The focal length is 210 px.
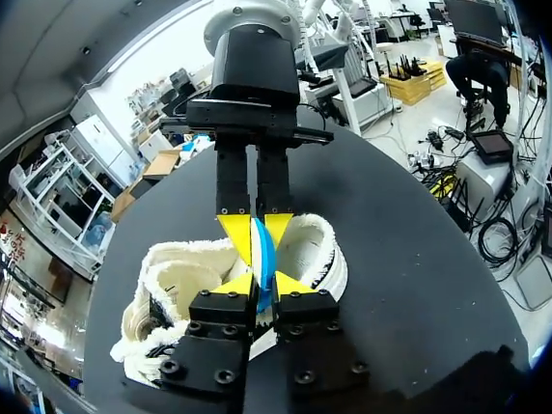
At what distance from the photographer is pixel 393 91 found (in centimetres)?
153.2

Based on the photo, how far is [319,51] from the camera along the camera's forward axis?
3.124 feet

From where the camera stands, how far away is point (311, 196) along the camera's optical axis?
0.238 m

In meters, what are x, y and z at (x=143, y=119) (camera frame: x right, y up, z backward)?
(-3.061, 2.025, -3.678)

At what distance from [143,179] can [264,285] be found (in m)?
1.372

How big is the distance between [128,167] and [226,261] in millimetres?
4497

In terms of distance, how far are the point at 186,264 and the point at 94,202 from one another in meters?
3.597

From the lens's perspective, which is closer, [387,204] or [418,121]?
[387,204]

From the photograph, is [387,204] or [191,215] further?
[191,215]

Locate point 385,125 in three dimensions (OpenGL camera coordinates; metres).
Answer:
(0.932, 0.670, -1.444)

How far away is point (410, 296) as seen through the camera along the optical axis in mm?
122

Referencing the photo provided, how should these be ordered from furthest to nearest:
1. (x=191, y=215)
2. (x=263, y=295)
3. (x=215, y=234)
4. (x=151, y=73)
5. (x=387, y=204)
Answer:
(x=151, y=73) → (x=191, y=215) → (x=215, y=234) → (x=387, y=204) → (x=263, y=295)

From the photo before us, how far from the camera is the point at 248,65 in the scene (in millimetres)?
112

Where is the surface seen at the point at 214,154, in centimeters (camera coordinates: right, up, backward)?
(-14.8, 12.6, -46.8)

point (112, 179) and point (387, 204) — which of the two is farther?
point (112, 179)

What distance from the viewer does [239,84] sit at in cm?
10.9

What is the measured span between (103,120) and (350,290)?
16.272 feet

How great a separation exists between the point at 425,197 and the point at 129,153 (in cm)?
487.2

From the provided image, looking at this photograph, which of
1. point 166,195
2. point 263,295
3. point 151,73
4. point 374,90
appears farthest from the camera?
point 151,73

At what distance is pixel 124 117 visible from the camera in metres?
3.437

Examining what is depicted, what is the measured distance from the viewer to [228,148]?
0.133 meters

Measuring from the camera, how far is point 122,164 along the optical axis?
3188 mm

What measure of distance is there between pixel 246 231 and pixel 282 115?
0.084 metres
